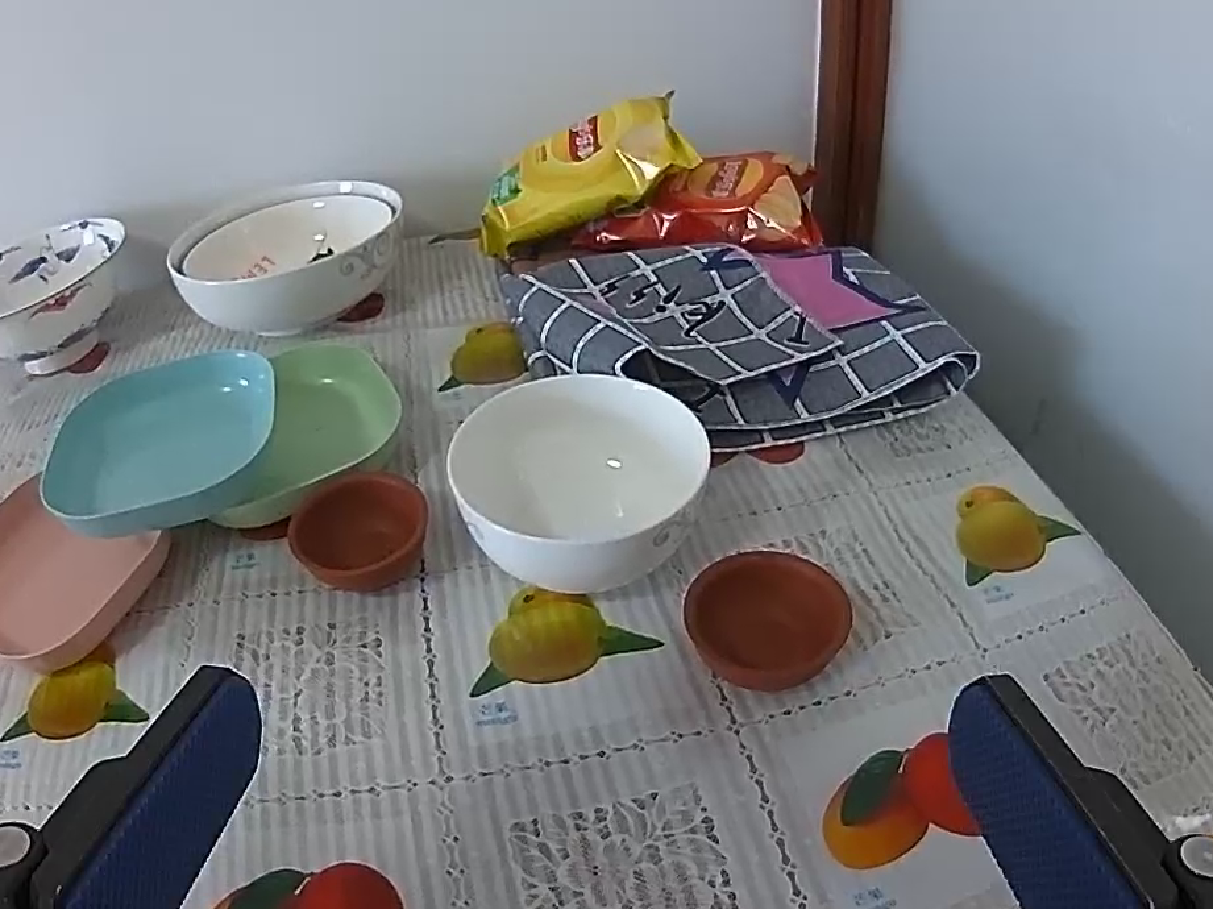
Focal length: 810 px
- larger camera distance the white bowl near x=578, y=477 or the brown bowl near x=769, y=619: the white bowl
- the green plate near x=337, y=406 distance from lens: 505 millimeters
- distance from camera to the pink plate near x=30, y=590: 374 millimeters
